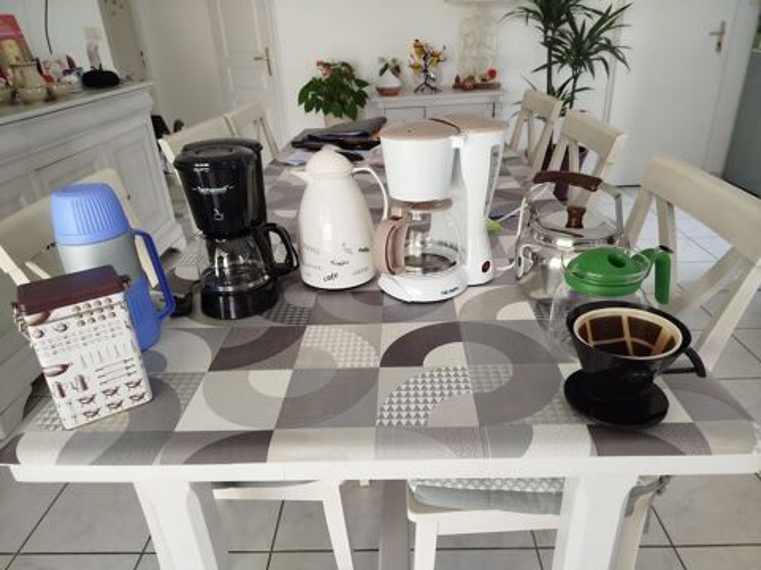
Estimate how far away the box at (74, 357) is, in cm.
66.8
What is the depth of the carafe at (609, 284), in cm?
75.2
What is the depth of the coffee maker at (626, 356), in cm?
66.3
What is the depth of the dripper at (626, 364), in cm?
66.3
